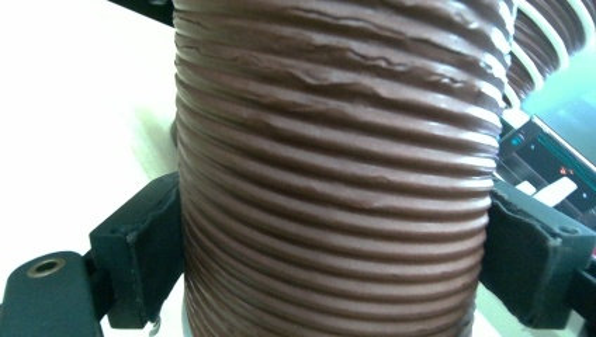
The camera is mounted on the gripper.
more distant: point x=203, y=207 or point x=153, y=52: point x=153, y=52
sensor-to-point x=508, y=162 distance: 168.1 centimeters
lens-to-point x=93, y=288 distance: 5.8 centimeters
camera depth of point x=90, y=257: 6.3 centimeters
